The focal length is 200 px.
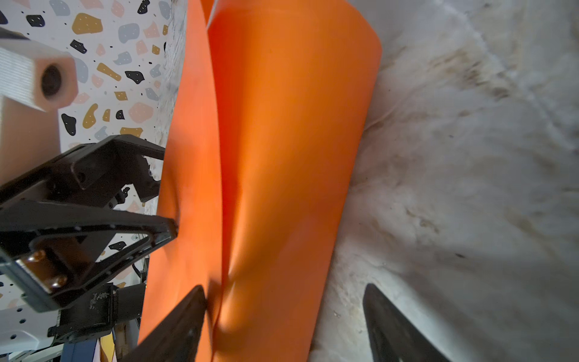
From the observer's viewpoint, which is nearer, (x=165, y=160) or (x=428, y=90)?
(x=428, y=90)

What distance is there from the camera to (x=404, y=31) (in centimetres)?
11.1

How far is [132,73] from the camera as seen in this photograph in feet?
1.888

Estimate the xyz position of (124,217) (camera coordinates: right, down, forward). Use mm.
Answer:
(-94, 21, 119)

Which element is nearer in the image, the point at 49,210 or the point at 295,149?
the point at 295,149

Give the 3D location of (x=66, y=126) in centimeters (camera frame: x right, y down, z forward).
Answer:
(-56.7, -12.8, 52.3)

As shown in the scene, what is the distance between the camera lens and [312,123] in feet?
0.276

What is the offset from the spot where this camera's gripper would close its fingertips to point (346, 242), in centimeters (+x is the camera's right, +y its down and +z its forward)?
(3.8, -1.4, 3.2)

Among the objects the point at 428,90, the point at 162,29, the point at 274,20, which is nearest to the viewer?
the point at 274,20

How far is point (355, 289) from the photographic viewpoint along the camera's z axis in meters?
0.122

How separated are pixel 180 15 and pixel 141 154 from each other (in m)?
0.428

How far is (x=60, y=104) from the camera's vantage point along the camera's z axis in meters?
0.133

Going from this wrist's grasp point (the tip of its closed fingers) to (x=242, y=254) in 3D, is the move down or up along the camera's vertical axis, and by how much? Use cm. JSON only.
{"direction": "up", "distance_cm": 2.1}

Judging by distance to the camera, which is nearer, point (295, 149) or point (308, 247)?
point (295, 149)

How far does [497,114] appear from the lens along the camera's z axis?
0.273 ft

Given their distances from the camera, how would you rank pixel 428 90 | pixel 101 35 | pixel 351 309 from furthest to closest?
pixel 101 35 → pixel 351 309 → pixel 428 90

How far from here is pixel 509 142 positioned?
0.080 meters

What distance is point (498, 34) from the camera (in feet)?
0.277

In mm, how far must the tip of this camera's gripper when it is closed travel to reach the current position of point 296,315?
26

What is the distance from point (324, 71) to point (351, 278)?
10.9cm

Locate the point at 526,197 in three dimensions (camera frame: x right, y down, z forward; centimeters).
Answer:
(9.1, 0.6, 7.6)

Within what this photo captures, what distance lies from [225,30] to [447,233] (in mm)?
124

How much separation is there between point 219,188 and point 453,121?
0.358 feet

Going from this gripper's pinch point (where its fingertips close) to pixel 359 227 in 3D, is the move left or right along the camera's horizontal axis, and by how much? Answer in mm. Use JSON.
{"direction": "right", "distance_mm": 44}

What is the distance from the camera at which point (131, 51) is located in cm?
56.1

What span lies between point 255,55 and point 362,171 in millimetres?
85
